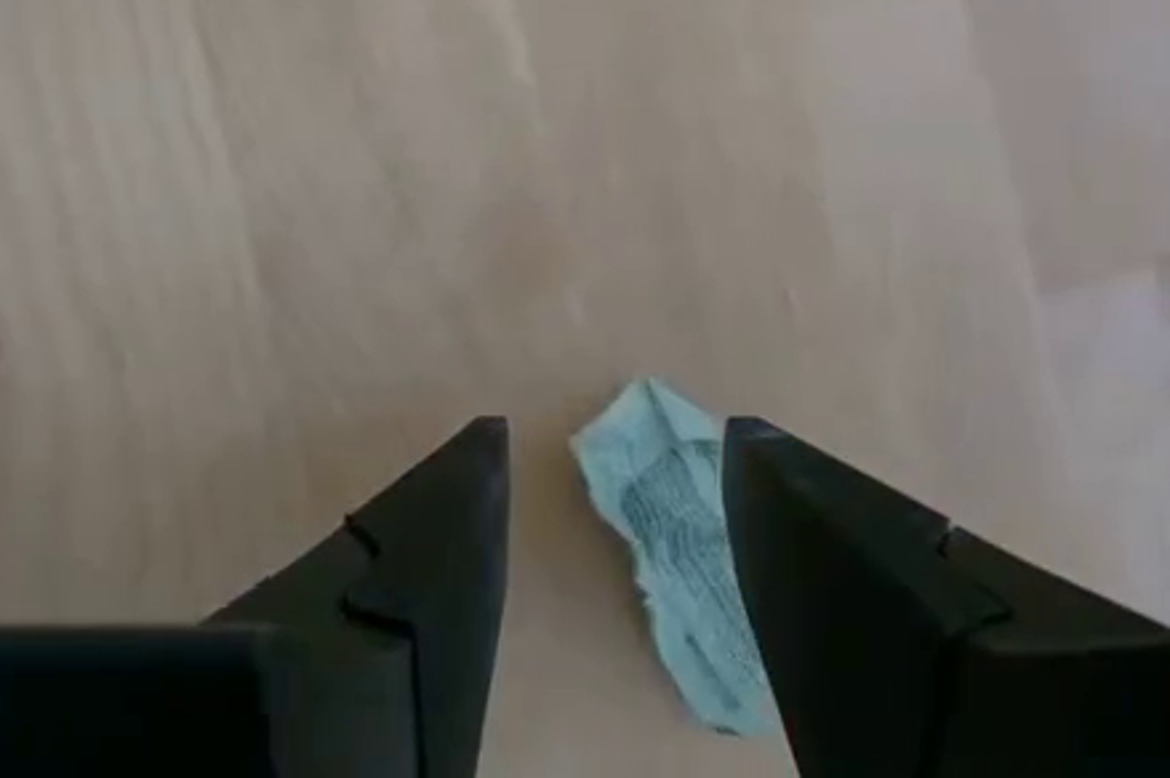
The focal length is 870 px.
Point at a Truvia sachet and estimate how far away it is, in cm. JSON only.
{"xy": [664, 544], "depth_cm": 13.2}
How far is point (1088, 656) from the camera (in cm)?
4.6
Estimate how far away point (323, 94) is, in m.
0.123
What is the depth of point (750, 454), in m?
0.095
